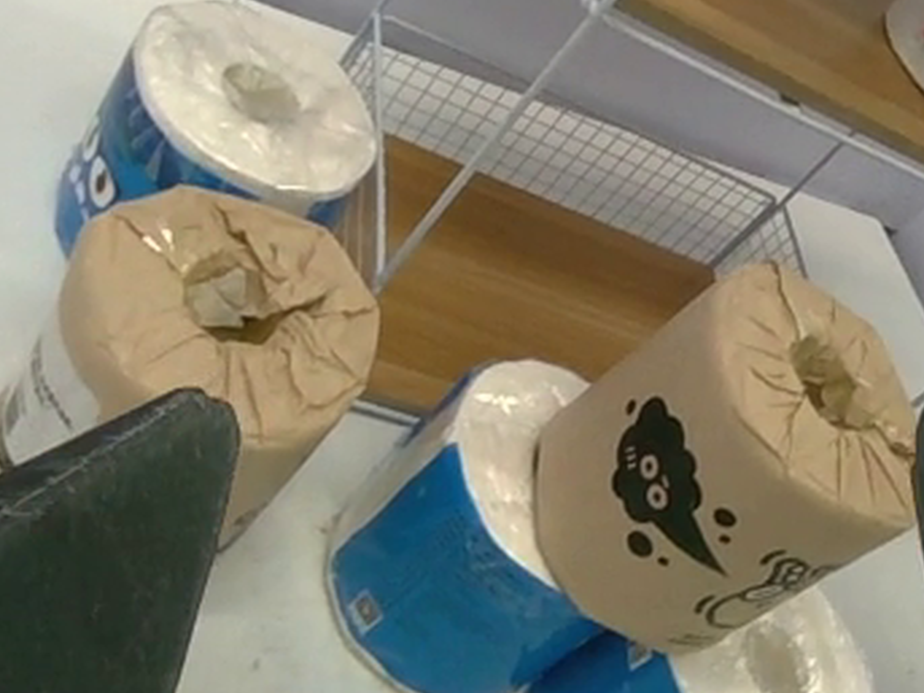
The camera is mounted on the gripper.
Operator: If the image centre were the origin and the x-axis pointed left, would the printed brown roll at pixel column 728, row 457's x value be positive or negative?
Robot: negative
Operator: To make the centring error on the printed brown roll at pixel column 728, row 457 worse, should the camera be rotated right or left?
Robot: left
